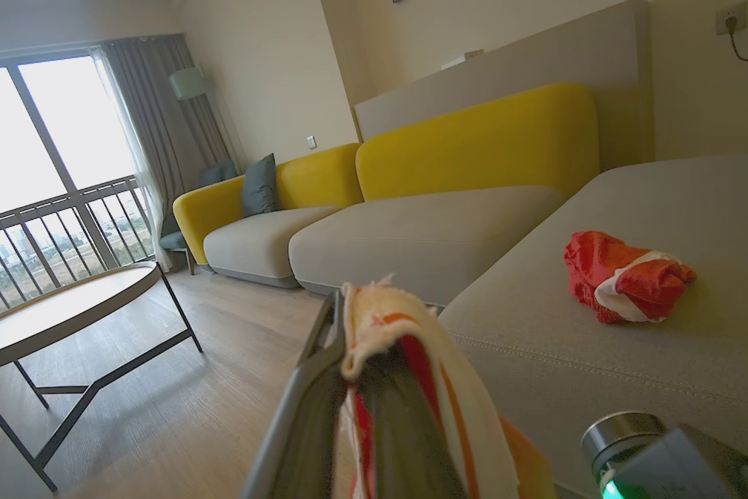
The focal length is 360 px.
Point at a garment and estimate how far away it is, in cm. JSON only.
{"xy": [629, 280], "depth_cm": 40.6}
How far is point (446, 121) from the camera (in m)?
1.486
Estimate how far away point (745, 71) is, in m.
1.129
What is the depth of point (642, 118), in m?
1.244
